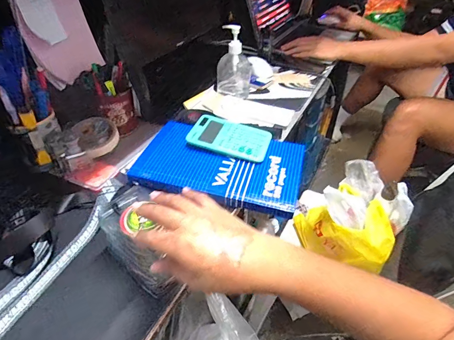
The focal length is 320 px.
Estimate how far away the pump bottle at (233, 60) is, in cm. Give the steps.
Endpoints: (240, 26), (231, 95)
Real size ≈ 17.3 cm
Size in the image = √((240 − 231)² + (95 − 26)²) = 70 px
Distance = focal length × real size / size in the image = 320 × 17.3 / 70 = 79.1 cm
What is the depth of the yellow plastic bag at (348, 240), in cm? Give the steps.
Endpoints: (297, 236), (395, 236)
Real size ≈ 22.5 cm
Size in the image = 395 − 297 = 98 px
Distance = focal length × real size / size in the image = 320 × 22.5 / 98 = 73.5 cm
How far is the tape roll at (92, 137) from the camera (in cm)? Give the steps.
Endpoints: (78, 144), (117, 127)
Real size ≈ 8.0 cm
Size in the image = √((117 − 78)² + (144 − 127)²) = 43 px
Distance = focal length × real size / size in the image = 320 × 8.0 / 43 = 59.5 cm
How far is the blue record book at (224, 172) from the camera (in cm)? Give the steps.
Endpoints: (140, 154), (300, 183)
Real size ≈ 29.4 cm
Size in the image = √((300 − 140)² + (183 − 154)²) = 163 px
Distance = focal length × real size / size in the image = 320 × 29.4 / 163 = 57.7 cm
